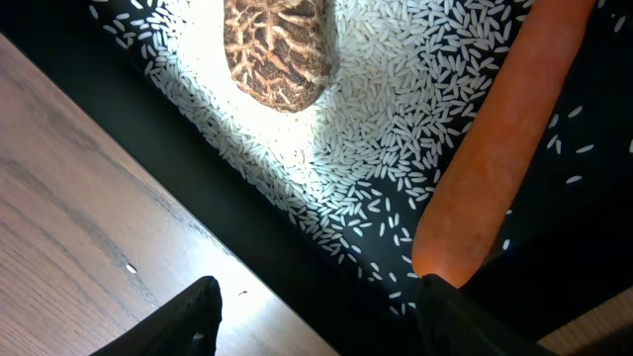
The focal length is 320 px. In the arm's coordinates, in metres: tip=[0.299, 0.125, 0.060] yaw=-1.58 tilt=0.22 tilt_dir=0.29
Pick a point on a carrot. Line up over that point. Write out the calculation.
Carrot: at (478, 187)
Where the gripper would land: (326, 212)
Gap right in the image ≈ 0.061 m
Gap up in the image ≈ 0.022 m
Image right, in the arm's axes = (cos(yaw), sin(yaw)) = (cos(-1.58), sin(-1.58)) = (-0.009, -1.000)
Image up, in the arm's axes = (-sin(yaw), cos(yaw)) = (1.000, -0.009)
Move = gap right × image right + gap up × image up = 0.061 × (-0.009, -1.000) + 0.022 × (1.000, -0.009) = (0.021, -0.061) m
New position = tip + move = (0.299, 0.125) + (0.021, -0.061) = (0.320, 0.064) m
Length of the move = √(0.021² + (-0.061)²) = 0.065 m
Already lined up (within 0.02 m)? 0.065 ≥ 0.02, so no
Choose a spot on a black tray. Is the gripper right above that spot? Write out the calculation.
Black tray: at (564, 270)
Where the gripper would land: (326, 212)
Gap right in the image ≈ 0.103 m
Gap up in the image ≈ -0.015 m
Image right, in the arm's axes = (cos(yaw), sin(yaw)) = (cos(-1.58), sin(-1.58)) = (-0.009, -1.000)
Image up, in the arm's axes = (-sin(yaw), cos(yaw)) = (1.000, -0.009)
Move = gap right × image right + gap up × image up = 0.103 × (-0.009, -1.000) + (-0.015) × (1.000, -0.009) = (-0.016, -0.103) m
New position = tip + move = (0.299, 0.125) + (-0.016, -0.103) = (0.283, 0.022) m
Length of the move = √((-0.016)² + (-0.103)²) = 0.104 m
Lined up (within 0.02 m)? 0.104 ≥ 0.02, so no
